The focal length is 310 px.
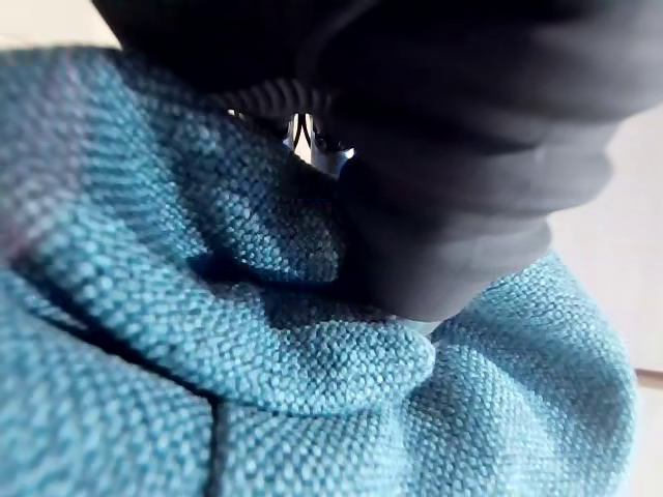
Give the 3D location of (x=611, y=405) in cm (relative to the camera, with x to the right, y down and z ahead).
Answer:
(7.0, 3.8, 8.0)

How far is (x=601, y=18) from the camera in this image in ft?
0.13

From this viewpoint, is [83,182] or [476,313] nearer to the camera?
[83,182]

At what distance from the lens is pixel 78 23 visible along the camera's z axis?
8.16 inches

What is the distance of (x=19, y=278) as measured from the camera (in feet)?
0.20

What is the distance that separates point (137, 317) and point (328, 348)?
38mm

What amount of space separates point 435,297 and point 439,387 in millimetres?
21

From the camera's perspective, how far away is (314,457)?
2.58 inches

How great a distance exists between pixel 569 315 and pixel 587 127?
0.05 m

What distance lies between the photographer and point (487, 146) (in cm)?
5.4

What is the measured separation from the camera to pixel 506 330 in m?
0.09

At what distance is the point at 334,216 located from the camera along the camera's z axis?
0.232 ft

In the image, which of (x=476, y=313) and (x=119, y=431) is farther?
(x=476, y=313)

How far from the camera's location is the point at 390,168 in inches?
2.45

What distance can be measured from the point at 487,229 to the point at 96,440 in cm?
8.1

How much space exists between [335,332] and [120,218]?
0.05 meters

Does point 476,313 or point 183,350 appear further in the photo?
point 476,313

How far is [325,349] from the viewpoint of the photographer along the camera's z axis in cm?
6.4

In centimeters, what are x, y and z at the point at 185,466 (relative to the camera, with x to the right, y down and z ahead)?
(-3.0, 4.0, 6.0)

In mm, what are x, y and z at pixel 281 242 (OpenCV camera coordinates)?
(-13, -3, 69)

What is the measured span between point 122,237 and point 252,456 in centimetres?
5.3
